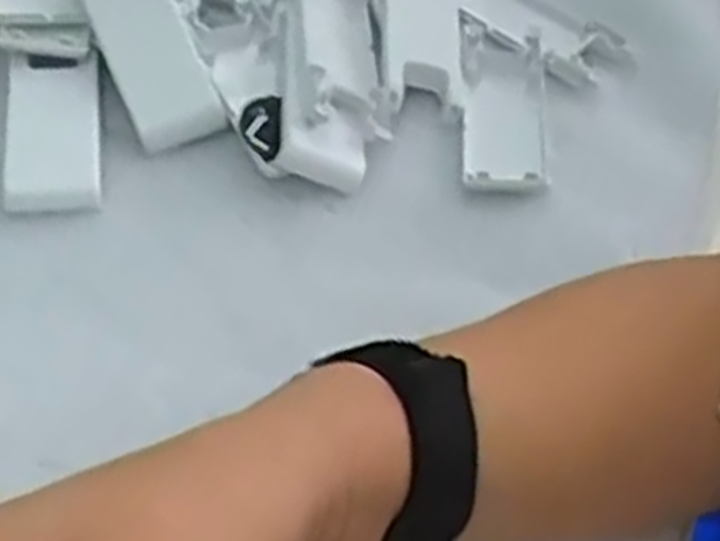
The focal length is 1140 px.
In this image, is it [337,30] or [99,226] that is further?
[337,30]

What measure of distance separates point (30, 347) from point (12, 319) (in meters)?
0.015

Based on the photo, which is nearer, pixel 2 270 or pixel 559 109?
pixel 2 270

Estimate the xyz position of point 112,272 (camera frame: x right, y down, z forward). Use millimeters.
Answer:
(-98, 1, 463)

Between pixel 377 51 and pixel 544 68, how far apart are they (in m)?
0.081

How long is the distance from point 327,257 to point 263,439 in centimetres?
20.0

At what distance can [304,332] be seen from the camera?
1.511 feet

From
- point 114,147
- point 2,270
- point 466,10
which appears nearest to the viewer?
point 2,270

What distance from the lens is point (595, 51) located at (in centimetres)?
54.9

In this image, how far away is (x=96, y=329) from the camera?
0.449 meters

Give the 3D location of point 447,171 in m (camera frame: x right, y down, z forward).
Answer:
(0.039, -0.043, 0.497)

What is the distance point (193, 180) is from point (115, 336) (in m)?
0.082

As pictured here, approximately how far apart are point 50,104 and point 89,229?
67 mm

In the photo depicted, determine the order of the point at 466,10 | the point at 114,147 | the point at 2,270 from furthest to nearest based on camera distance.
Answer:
the point at 466,10 → the point at 114,147 → the point at 2,270

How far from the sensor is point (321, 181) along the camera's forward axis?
490mm

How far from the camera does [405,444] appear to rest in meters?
0.307

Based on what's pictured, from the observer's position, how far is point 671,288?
14.81 inches

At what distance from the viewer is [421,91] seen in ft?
1.735

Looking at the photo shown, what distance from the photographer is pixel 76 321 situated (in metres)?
0.450

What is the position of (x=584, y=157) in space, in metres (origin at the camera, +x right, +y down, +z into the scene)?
(0.101, -0.051, 0.509)

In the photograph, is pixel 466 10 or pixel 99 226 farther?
pixel 466 10

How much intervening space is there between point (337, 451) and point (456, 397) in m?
0.041

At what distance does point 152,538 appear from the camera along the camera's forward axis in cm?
26.0
